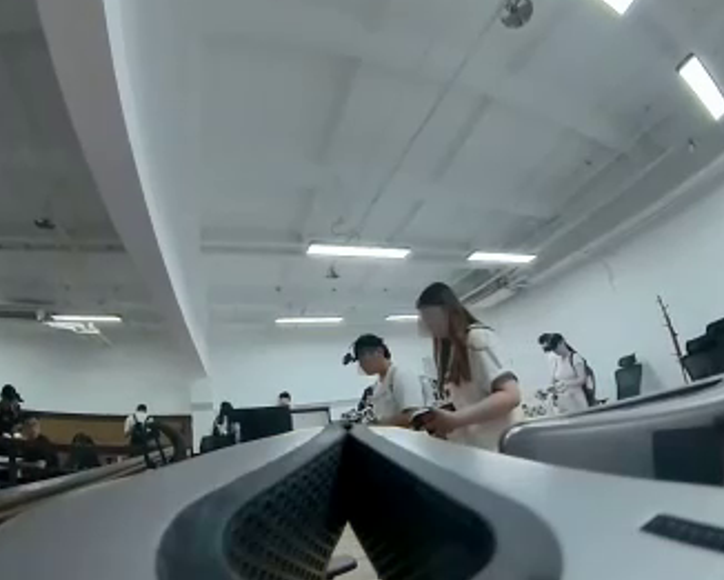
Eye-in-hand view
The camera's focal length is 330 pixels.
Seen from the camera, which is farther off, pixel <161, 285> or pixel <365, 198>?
pixel <365, 198>
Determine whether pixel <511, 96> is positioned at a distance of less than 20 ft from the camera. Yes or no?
yes
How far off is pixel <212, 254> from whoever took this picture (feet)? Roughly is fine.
14 ft
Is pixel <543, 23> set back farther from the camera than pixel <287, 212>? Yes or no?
no
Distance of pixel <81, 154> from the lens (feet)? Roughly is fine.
8 ft
